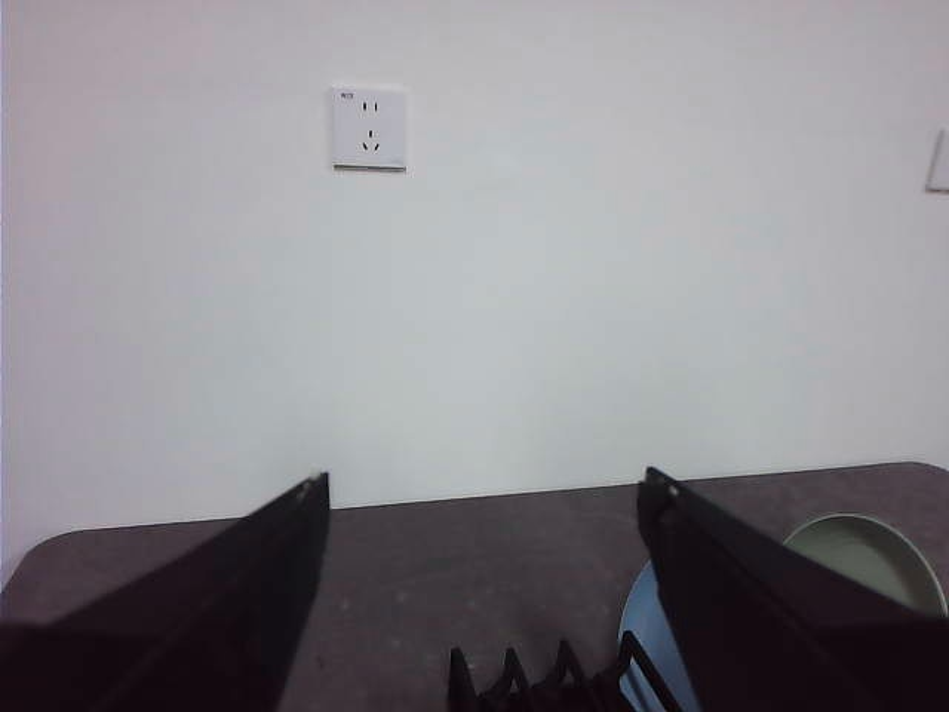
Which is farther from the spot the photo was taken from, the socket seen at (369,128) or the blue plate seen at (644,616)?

the socket

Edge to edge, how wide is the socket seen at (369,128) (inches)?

about 3.5 inches

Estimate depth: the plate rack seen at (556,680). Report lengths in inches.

about 24.9 inches

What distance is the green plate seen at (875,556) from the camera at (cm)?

about 66.4 centimeters

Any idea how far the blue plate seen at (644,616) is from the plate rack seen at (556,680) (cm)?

about 10.7 centimeters

